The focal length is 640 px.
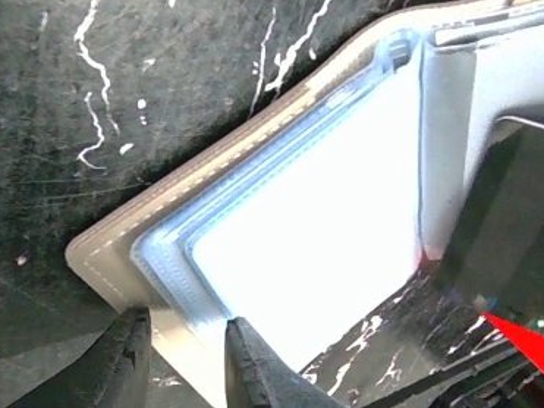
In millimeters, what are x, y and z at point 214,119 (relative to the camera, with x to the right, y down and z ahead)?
(-11, -16, 123)

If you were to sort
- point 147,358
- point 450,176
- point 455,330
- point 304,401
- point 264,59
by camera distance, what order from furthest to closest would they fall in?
point 455,330 → point 450,176 → point 147,358 → point 264,59 → point 304,401

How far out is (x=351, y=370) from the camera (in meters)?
0.275

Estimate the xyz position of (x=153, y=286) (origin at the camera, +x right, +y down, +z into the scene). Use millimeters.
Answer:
(-25, 17, 131)

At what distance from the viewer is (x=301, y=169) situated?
130mm

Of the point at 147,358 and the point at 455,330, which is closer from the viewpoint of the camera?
the point at 147,358

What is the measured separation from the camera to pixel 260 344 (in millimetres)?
119

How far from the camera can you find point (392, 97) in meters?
0.136

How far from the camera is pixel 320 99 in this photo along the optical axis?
130 millimetres

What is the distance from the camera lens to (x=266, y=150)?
12.5 cm

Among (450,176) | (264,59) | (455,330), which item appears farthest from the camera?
(455,330)

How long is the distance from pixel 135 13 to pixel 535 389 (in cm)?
46.5

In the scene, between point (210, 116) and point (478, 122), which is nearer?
point (210, 116)

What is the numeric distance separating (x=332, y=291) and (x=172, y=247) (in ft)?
0.214

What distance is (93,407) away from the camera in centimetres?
8.4

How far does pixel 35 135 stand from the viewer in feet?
0.326

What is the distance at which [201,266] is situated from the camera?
0.425 feet

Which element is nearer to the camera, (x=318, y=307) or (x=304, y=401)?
(x=304, y=401)

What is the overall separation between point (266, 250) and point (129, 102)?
0.163ft

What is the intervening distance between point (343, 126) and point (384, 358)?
0.611 ft

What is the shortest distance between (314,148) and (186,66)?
0.106 ft

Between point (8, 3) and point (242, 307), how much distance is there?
9.0 centimetres

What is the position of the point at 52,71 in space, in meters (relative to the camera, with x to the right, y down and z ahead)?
(-0.033, -0.020, 0.094)
